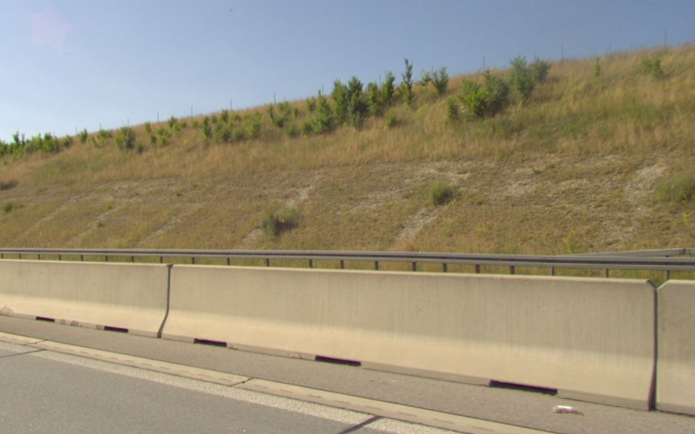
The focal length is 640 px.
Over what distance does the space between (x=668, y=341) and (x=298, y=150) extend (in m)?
37.6

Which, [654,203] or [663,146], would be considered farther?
[663,146]

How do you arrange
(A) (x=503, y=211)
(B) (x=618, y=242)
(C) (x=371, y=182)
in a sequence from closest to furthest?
1. (B) (x=618, y=242)
2. (A) (x=503, y=211)
3. (C) (x=371, y=182)

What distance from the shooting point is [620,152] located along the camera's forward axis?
29.0m

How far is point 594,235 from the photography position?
951 inches

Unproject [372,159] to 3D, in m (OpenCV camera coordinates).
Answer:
(1.30, -3.16, 37.03)

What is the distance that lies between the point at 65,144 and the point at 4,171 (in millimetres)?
9335

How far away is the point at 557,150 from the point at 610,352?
26.7 meters

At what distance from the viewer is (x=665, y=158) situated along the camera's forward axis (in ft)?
89.9

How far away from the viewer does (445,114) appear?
3876cm

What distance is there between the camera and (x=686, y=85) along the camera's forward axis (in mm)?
32269

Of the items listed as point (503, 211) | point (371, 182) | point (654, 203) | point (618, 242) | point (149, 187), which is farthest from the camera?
point (149, 187)

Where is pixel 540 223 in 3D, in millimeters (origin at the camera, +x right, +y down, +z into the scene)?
(7258, 244, 25838)

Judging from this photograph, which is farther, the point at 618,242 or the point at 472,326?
the point at 618,242

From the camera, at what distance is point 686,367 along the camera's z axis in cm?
543

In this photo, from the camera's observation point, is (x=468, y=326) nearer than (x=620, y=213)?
Yes

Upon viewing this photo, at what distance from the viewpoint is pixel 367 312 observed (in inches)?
278

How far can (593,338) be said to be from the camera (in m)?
5.85

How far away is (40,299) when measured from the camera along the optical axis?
10.6 meters

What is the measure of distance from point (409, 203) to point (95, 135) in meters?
52.7

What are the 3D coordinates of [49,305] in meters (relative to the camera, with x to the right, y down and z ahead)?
(-5.09, 1.47, 10.41)

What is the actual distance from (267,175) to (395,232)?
14561 mm

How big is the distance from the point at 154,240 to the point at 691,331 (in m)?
34.8
